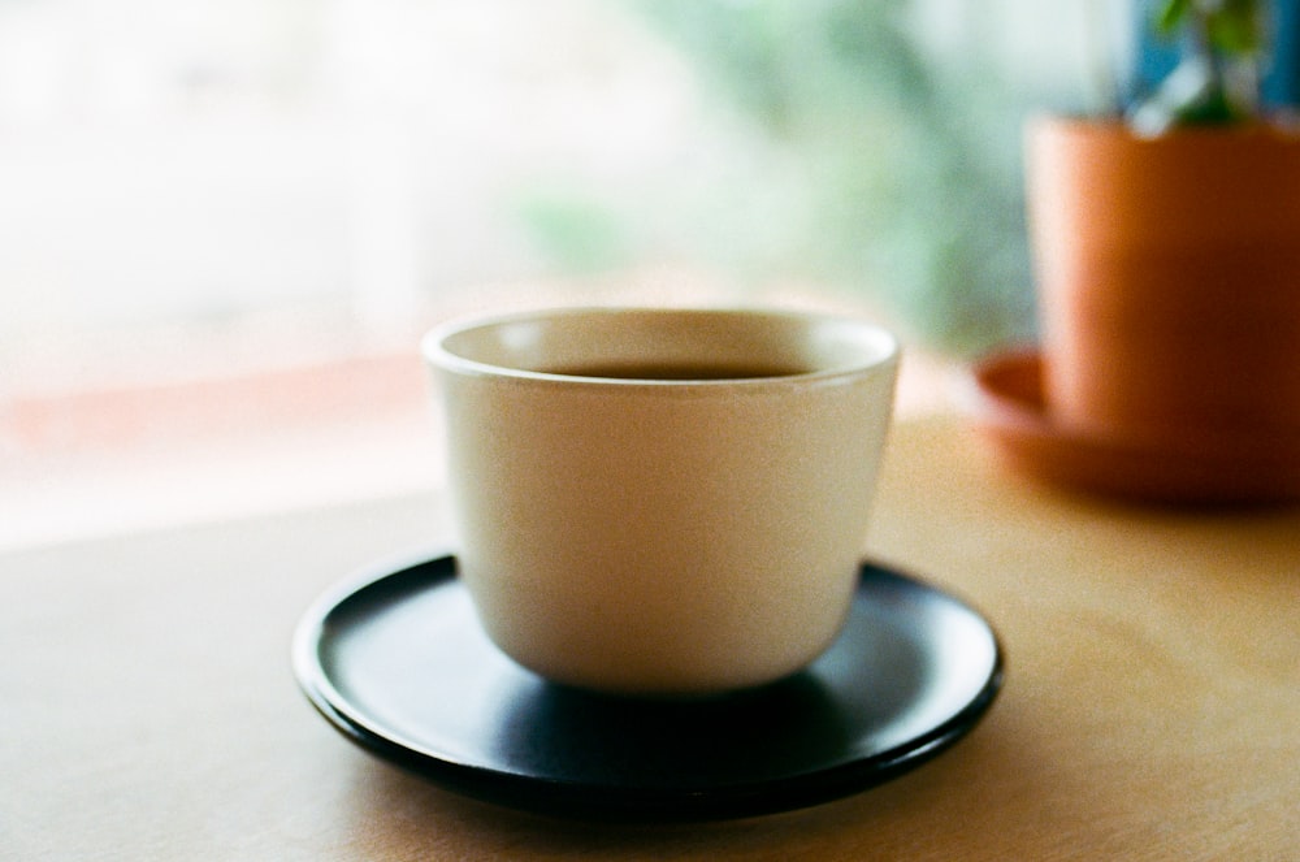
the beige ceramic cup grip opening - 80 mm
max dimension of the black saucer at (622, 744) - 129 mm
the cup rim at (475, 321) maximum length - 95 mm
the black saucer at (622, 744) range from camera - 363 mm
